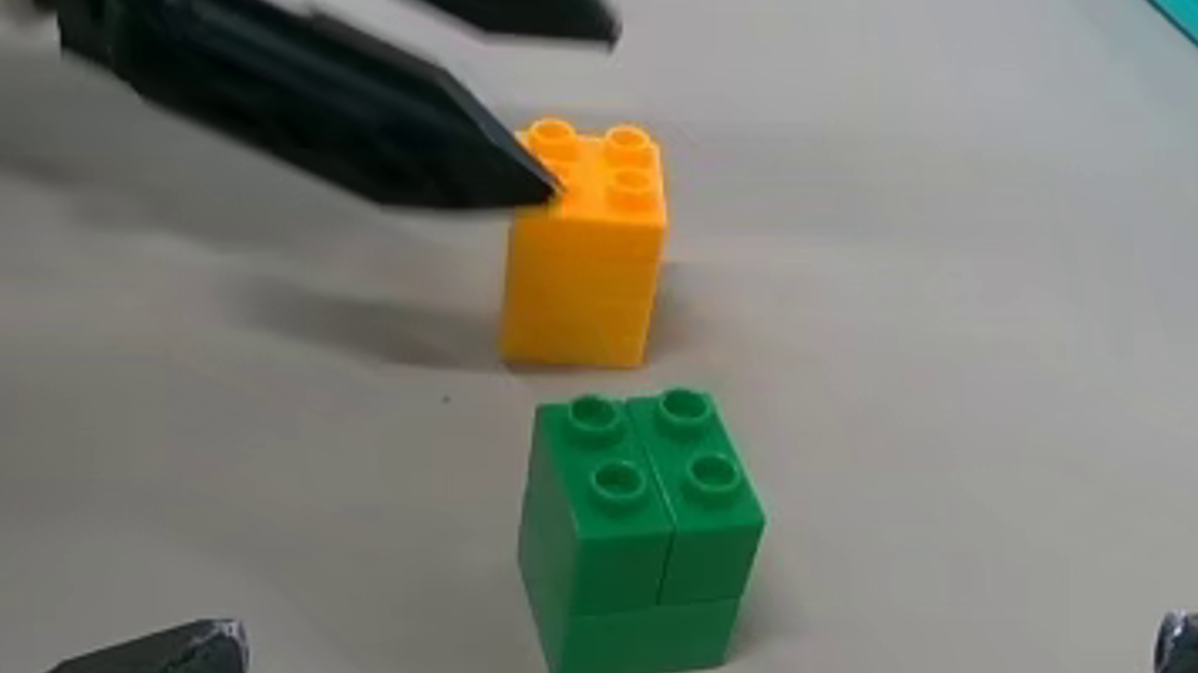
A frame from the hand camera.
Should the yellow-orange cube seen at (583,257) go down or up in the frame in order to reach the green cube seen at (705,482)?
down
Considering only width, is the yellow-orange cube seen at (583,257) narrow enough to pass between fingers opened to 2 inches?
yes
